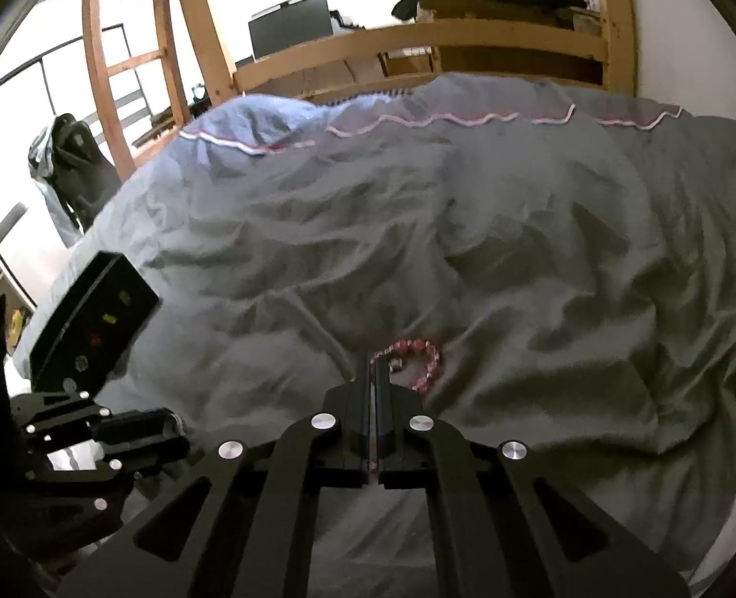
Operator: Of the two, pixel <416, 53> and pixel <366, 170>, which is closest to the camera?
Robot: pixel <366, 170>
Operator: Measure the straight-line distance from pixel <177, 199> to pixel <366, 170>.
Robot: about 28.2 cm
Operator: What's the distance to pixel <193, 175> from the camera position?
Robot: about 36.8 cm
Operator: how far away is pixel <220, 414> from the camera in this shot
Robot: about 15.3 cm
